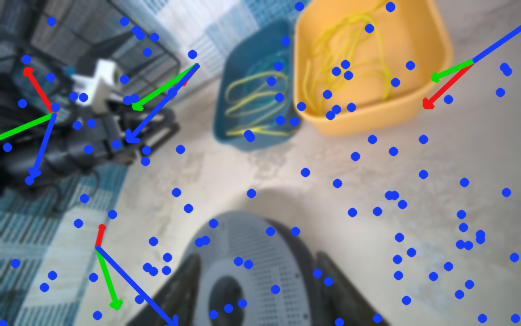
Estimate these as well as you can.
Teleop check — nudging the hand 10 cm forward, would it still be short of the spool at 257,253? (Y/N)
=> N
